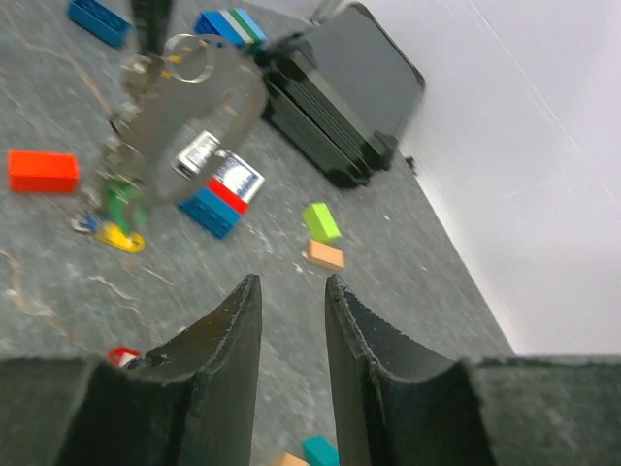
What's the grasp width for the orange block at <44, 172>? (Unit: cm)
3.5 centimetres
At what distance from the camera does the black case at <346, 84> appear? (Unit: cm)
57.9 centimetres
